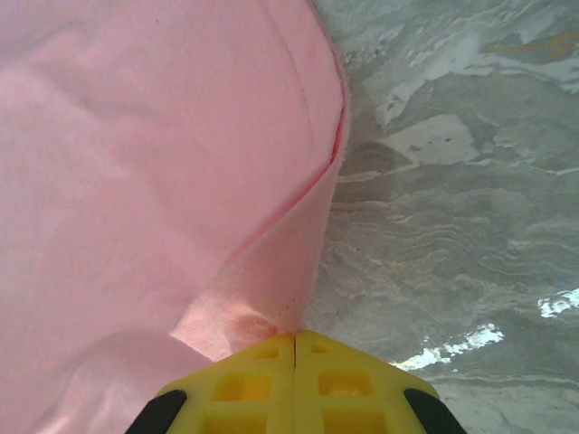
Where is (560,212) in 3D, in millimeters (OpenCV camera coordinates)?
(98, -2, 127)

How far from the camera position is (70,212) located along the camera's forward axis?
9.29 inches

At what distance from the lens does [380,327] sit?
0.160m

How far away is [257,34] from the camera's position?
0.556 ft

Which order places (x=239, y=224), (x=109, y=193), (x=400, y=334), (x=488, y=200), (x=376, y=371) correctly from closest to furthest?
(x=376, y=371)
(x=488, y=200)
(x=400, y=334)
(x=239, y=224)
(x=109, y=193)

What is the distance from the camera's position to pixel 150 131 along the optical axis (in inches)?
8.00

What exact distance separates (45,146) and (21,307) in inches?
4.88

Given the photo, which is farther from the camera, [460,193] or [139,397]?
[139,397]

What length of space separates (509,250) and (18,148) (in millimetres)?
299

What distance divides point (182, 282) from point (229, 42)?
133 mm

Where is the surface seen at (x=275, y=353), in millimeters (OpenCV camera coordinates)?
(-3, 31, 81)

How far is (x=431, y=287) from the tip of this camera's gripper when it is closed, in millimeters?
81

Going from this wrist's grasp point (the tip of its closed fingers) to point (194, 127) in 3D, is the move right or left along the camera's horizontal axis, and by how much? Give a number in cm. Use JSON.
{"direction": "left", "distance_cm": 5.3}

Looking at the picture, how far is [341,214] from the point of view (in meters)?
0.160

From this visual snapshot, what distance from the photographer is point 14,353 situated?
0.265m

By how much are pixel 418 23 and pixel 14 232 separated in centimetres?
29.1

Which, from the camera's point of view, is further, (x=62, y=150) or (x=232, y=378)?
(x=62, y=150)

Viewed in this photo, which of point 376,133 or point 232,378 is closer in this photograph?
point 232,378

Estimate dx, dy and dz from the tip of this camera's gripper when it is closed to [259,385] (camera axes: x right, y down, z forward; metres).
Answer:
(-0.008, -0.001, -0.021)

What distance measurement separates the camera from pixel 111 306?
9.05 inches

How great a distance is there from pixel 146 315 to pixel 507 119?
0.215 metres

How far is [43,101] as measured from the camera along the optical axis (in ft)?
0.752

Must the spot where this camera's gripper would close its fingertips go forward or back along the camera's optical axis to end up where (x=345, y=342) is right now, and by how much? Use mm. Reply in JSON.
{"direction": "forward", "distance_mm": 75}

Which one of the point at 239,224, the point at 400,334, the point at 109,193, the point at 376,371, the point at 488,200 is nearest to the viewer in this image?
the point at 376,371

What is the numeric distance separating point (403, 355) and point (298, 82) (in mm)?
135

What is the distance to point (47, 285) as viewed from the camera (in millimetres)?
252

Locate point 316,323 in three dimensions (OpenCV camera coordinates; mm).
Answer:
(12, 52, 173)
